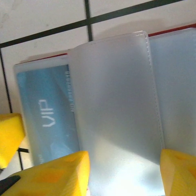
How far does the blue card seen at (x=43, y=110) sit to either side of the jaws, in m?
About 0.058 metres left, I think.
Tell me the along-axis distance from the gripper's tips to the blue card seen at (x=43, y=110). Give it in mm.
Roughly 32 millimetres ahead of the tips.
